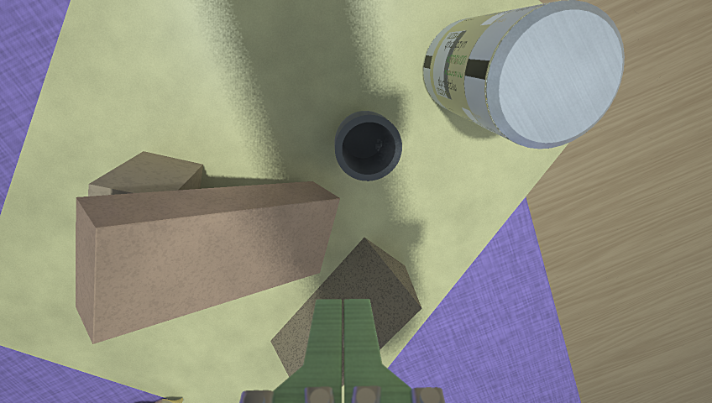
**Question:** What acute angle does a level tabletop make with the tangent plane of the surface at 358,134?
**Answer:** Approximately 0°.

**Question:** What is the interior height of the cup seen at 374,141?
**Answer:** Approximately 3.3 centimetres.

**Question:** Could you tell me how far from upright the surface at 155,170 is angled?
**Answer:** Approximately 0°.

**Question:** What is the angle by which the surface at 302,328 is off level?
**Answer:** Approximately 51°.

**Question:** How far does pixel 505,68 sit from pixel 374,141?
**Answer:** Approximately 13.6 centimetres.

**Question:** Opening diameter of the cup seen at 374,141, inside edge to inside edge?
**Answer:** Approximately 3.7 centimetres.

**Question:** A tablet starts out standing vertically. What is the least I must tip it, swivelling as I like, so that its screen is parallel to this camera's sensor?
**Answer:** Approximately 67°.

